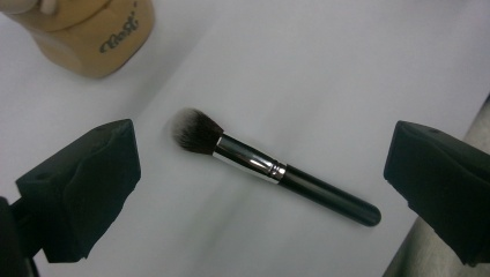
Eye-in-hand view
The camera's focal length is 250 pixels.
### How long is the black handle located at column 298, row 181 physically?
about 0.08 metres

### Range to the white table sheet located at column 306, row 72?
about 0.20 metres

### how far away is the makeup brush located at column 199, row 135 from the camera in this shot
about 0.17 metres

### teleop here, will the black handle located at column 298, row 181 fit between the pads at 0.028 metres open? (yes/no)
yes

